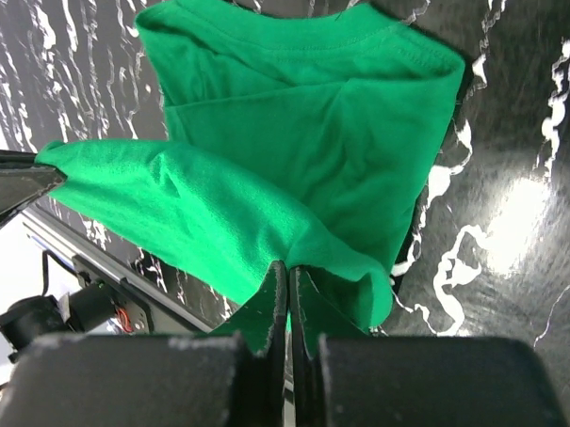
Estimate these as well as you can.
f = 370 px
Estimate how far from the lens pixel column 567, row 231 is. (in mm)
184 millimetres.
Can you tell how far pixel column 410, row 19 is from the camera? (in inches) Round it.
8 inches.
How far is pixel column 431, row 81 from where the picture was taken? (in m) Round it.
0.19 metres.
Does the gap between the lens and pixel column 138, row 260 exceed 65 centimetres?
Nope.
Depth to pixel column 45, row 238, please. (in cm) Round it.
69 centimetres.
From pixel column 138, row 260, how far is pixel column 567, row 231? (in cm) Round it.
47 centimetres.
